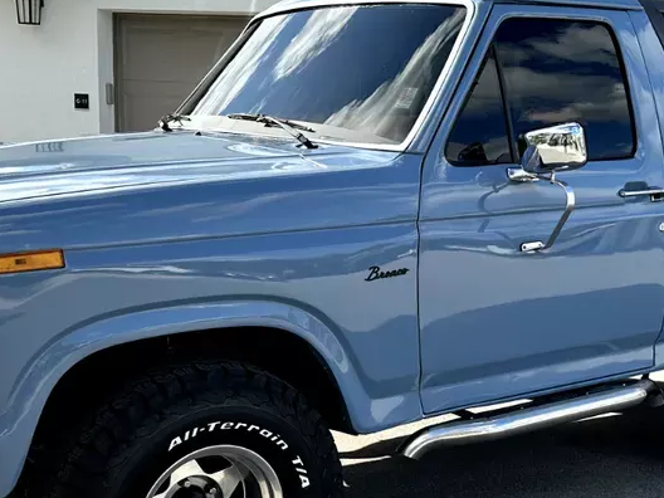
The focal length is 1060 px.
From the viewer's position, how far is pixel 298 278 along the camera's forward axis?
10.9 ft

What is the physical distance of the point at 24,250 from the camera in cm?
290

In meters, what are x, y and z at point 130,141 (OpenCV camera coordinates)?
(-0.77, -0.41, 4.19)

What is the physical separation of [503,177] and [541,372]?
2.60 ft

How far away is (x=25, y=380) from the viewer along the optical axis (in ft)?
9.64

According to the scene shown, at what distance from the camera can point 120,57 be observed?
10073mm

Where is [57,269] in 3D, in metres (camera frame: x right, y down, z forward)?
(-0.74, 0.06, 2.94)

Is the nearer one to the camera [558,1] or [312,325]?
[312,325]

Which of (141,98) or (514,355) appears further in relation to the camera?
(141,98)

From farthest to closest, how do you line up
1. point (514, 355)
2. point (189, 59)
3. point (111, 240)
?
point (189, 59), point (514, 355), point (111, 240)

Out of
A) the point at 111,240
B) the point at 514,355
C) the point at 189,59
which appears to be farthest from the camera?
the point at 189,59

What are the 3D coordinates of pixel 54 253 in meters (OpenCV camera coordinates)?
(-0.74, 0.02, 2.94)

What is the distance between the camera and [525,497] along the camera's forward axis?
15.4 feet

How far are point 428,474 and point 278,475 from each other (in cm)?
184

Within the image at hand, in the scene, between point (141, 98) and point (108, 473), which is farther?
point (141, 98)

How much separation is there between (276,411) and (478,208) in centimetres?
103

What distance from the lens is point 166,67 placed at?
989 cm

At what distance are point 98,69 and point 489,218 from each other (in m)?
6.82

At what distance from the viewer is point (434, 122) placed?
12.1 ft

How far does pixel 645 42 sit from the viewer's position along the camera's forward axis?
14.3 feet

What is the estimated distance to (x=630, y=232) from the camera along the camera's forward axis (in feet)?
13.5

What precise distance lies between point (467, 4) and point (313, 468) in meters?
1.79

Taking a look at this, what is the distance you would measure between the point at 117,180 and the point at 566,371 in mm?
1890
